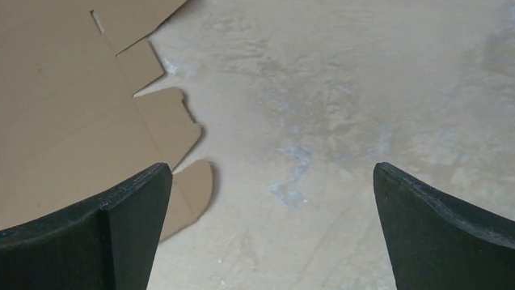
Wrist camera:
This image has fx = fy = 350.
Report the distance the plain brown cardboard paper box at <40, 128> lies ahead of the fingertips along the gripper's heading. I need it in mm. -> 146
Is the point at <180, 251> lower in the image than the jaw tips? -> yes
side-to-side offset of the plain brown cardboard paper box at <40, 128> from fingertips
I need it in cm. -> 23.9 to the left
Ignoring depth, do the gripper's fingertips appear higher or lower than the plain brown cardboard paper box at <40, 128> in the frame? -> lower
